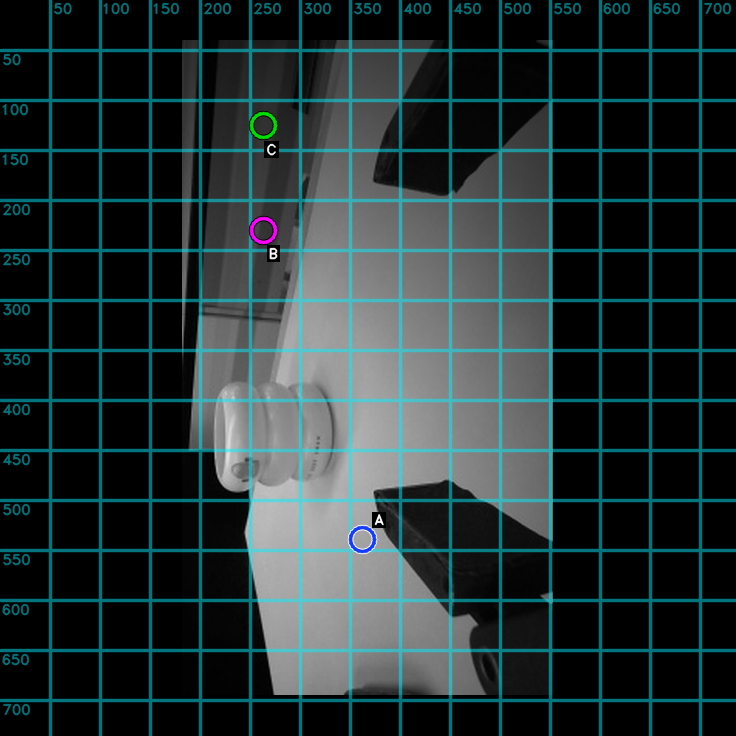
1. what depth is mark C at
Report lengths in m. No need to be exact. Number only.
1.17
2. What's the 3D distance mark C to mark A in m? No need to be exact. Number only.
1.38
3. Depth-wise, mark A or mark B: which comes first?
mark A
